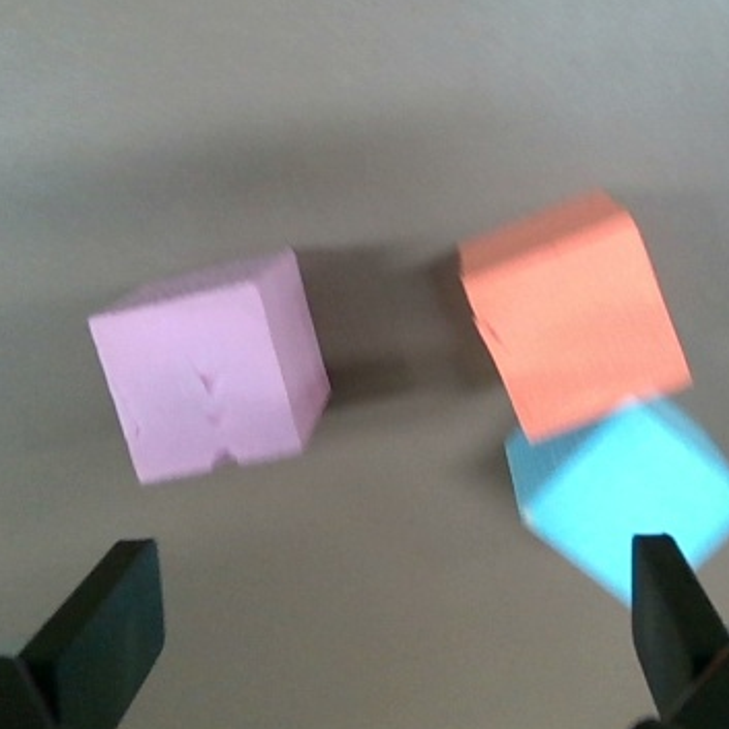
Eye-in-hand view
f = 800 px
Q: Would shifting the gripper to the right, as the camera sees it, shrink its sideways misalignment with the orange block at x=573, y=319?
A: yes
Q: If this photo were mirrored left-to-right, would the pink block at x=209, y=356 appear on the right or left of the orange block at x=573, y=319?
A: right
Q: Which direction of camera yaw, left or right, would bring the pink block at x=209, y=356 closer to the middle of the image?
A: left
